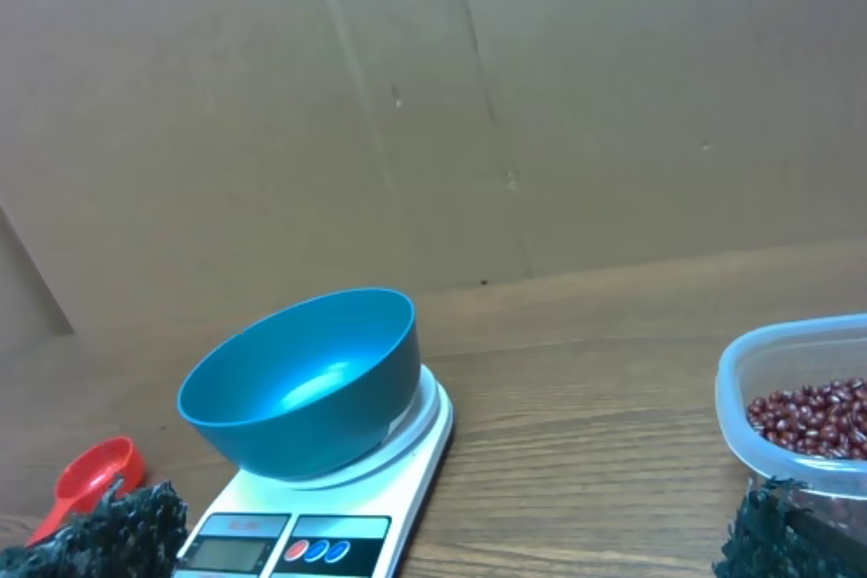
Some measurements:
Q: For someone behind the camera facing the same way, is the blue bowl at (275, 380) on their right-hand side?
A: no
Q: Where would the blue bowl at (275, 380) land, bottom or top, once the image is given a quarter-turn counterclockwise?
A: bottom
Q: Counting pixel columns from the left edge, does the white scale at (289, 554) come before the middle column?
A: yes
